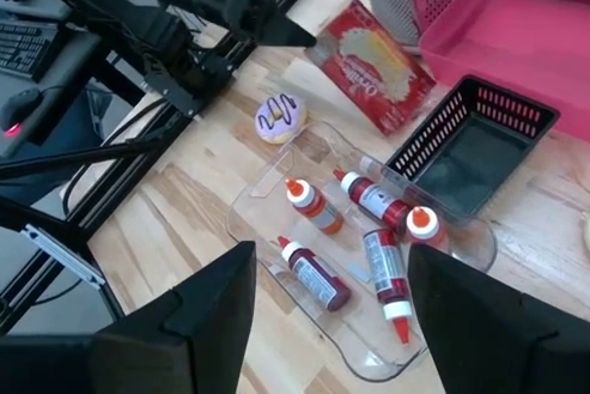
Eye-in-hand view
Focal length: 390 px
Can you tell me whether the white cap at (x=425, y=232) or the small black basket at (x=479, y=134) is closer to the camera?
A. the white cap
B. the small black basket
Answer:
A. the white cap
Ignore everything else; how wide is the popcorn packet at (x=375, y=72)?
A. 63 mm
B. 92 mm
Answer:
B. 92 mm
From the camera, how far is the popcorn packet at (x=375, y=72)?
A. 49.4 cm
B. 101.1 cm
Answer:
A. 49.4 cm
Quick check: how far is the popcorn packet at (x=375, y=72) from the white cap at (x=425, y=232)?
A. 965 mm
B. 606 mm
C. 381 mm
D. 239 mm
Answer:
D. 239 mm
